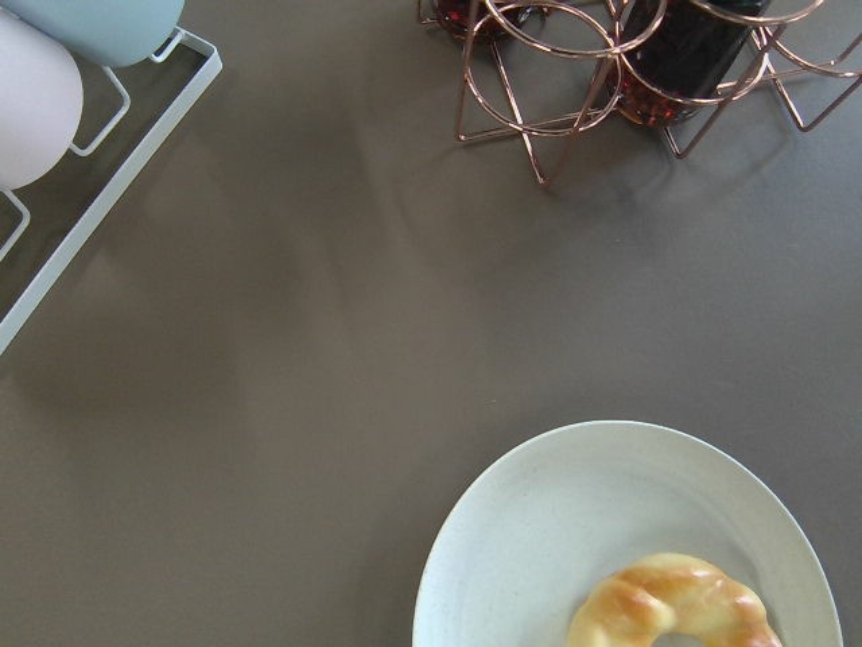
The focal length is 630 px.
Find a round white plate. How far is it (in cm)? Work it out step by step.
Location: (590, 498)
Endpoints: (439, 534), (803, 534)
Span in the image = 803 − 439 = 364 px
Physical span ≈ 17.5 cm
Distance = focal length × physical span / span in the image = 630 × 17.5 / 364 = 30.3 cm
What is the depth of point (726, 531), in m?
0.316
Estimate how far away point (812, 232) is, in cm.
38.3
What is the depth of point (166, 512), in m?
0.311
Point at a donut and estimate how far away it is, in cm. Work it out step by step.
Location: (663, 593)
Endpoints: (587, 599), (758, 599)
Span in the image = 758 − 587 = 171 px
Physical span ≈ 7.9 cm
Distance = focal length × physical span / span in the image = 630 × 7.9 / 171 = 29.1 cm
